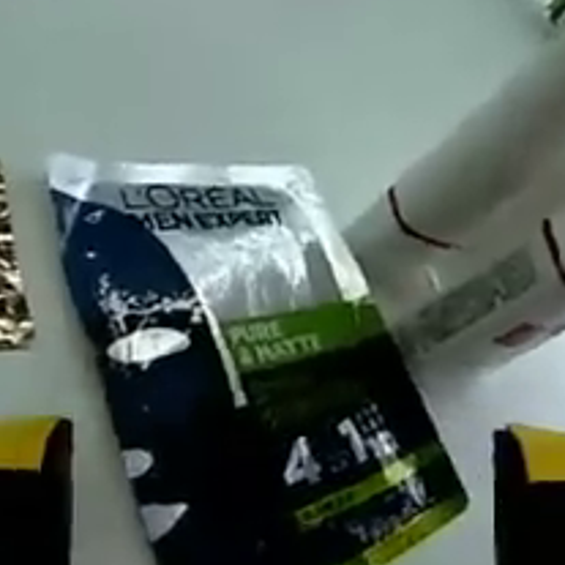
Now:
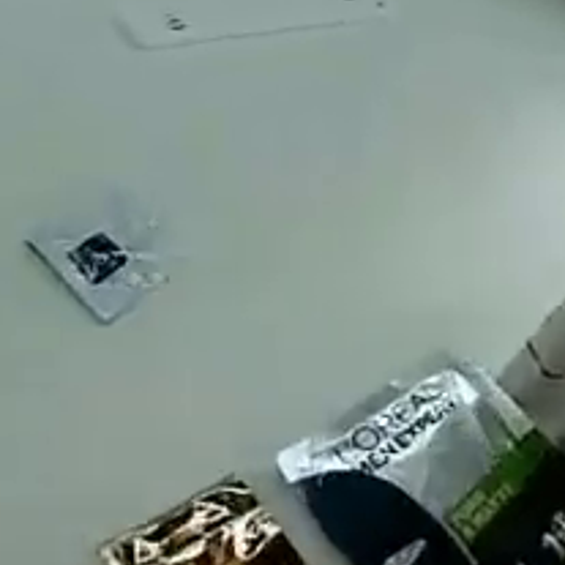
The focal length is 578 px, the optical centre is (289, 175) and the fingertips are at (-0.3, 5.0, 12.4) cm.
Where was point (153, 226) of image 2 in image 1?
out of view
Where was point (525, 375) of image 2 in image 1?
[376, 229]
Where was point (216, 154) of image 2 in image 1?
out of view
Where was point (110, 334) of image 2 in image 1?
out of view
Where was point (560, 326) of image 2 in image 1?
[428, 171]
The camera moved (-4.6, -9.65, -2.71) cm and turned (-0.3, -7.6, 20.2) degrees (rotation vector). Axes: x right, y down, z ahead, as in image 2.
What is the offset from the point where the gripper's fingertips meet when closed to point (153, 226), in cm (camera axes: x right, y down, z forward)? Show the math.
Same point in image 1: out of view, so can't triangulate
Depth ≈ 28.9 cm
Right of the camera = (x - centre x) × depth / focal length = (153 - 289) × 28.9 / 578 = -6.8 cm
Down from the camera = (y - centre y) × depth / focal length = (226 - 175) × 28.9 / 578 = 2.5 cm
From the fingertips = (right, down, depth) - fingertips = (-6.8, 2.5, 28.9) - (-0.3, 5.0, 12.4) = (-6.5, -2.5, 16.5) cm
Would the fingertips close on that exact spot? no
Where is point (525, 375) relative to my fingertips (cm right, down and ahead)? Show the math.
Same point in image 1: (376, 229)
Lens distortion: too large to triangulate
Depth ≈ 25.0 cm
Right of the camera ≈ 11.4 cm
Down from the camera ≈ 9.6 cm
From the fingertips = (right, down, depth) - fingertips = (11.4, 9.6, 25.0) - (-0.3, 5.0, 12.4) = (11.7, 4.6, 12.6) cm
Would the fingertips close on that exact spot? no
